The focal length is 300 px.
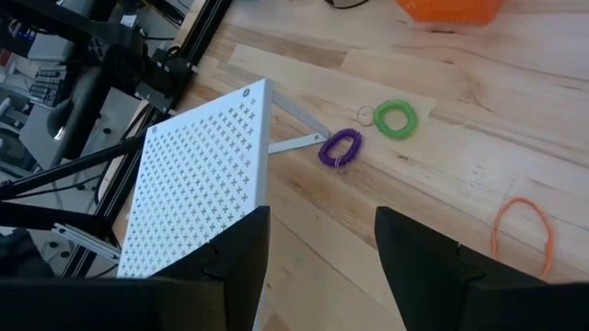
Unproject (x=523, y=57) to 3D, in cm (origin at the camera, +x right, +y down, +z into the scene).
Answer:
(22.6, -10.8, 29.1)

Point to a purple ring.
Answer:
(340, 146)

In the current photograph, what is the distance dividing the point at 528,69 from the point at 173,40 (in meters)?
0.783

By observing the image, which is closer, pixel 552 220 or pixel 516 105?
pixel 552 220

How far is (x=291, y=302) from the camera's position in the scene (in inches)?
14.31

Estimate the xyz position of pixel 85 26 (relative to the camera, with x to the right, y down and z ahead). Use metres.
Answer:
(-0.368, -0.248, 0.519)

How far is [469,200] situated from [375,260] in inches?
4.38

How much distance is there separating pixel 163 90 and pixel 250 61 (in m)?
0.226

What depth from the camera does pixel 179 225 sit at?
0.315 m

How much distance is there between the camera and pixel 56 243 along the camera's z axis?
3004 mm

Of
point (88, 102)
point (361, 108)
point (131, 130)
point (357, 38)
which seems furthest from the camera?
point (88, 102)

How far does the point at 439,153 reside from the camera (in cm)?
31.2

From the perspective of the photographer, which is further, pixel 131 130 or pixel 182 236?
pixel 131 130

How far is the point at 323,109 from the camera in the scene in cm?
42.0

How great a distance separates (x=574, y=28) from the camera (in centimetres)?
27.3

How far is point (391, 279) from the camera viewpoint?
0.091m

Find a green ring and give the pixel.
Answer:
(396, 117)

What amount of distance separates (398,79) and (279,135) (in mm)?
186

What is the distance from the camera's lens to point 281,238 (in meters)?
0.400
